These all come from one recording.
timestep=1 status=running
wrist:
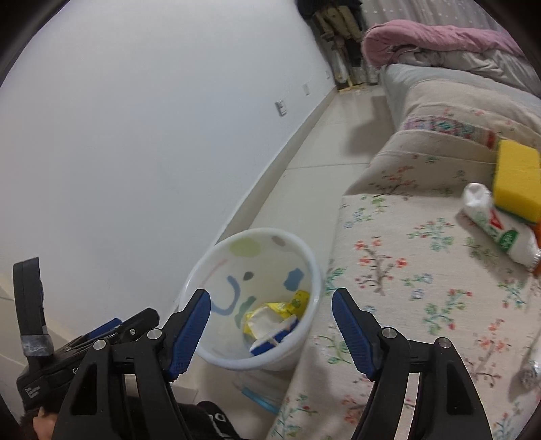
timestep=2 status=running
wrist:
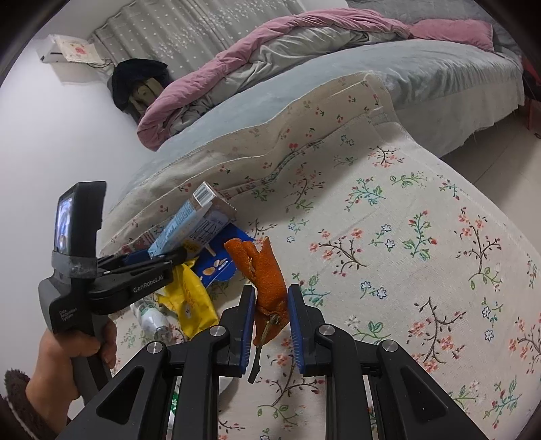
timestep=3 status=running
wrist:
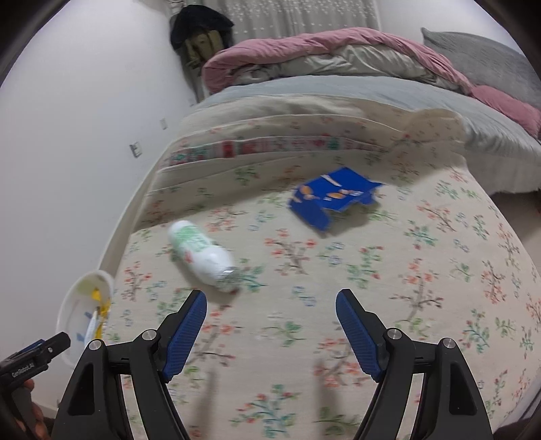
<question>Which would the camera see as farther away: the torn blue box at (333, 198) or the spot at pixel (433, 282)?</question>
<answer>That's the torn blue box at (333, 198).</answer>
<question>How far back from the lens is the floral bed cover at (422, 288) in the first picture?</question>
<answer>Roughly 14.0 cm.</answer>
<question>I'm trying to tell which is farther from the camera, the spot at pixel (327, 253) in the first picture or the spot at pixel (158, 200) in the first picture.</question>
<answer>The spot at pixel (327, 253) in the first picture, by depth.</answer>
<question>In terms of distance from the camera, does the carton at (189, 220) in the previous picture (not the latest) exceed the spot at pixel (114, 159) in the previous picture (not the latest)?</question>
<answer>no</answer>
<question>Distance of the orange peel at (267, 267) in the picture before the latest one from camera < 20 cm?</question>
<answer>yes</answer>
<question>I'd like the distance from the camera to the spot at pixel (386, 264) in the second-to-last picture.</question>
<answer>Looks like 15.8 cm.</answer>
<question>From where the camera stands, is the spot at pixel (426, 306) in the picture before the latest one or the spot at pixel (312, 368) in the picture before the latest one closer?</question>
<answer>It looks like the spot at pixel (312, 368) in the picture before the latest one is nearer.</answer>
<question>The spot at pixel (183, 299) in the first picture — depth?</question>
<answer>Approximately 25.5 cm.</answer>
